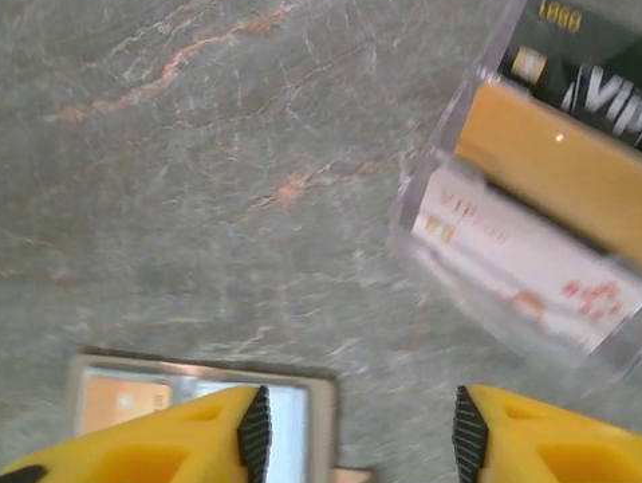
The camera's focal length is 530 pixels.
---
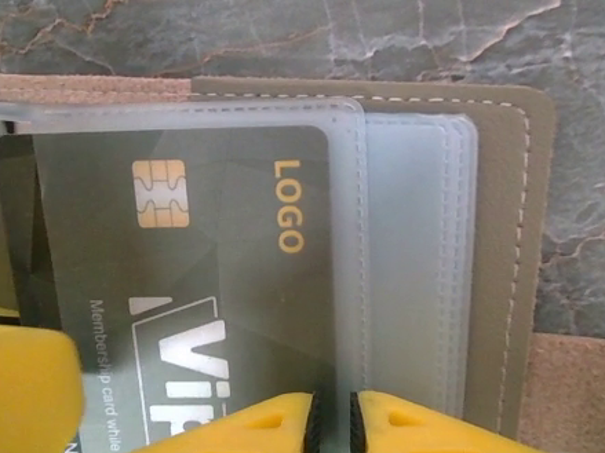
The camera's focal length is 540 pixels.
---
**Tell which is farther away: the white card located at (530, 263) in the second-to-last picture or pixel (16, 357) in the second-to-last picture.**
Pixel (16, 357) in the second-to-last picture.

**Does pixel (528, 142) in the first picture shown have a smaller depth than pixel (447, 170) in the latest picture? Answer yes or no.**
No.

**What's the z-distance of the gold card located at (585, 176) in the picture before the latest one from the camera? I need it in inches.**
6.9 inches.

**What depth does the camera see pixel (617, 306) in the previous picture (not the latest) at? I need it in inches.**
6.9 inches.

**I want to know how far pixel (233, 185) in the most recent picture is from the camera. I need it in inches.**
3.3 inches.

